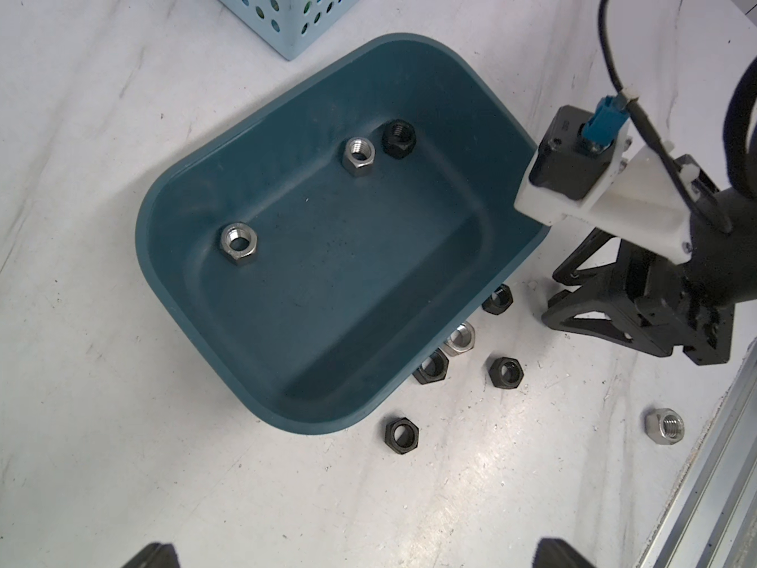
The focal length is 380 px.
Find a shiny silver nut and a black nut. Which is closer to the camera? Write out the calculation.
Shiny silver nut: at (238, 243), depth ≈ 26.5 cm
Black nut: at (400, 135), depth ≈ 30.0 cm
Comparison: 26.5 < 30.0
Closer: shiny silver nut
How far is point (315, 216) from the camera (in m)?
0.279
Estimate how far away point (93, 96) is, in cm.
26.5
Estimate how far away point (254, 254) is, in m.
0.258
